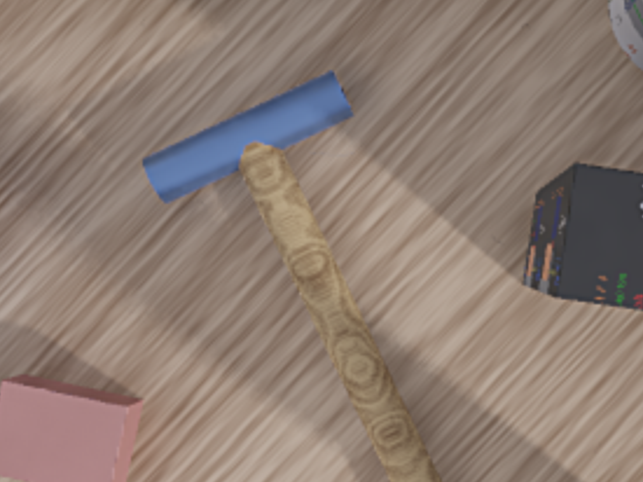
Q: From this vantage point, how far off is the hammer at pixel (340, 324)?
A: 0.630 m
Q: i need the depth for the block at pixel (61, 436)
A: 0.639 m
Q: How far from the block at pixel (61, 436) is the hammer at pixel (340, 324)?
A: 0.154 m
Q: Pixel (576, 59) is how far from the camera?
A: 0.643 m
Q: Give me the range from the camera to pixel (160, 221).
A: 0.667 m
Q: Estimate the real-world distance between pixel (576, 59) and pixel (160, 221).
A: 0.243 m
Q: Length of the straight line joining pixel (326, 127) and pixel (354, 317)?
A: 0.102 m
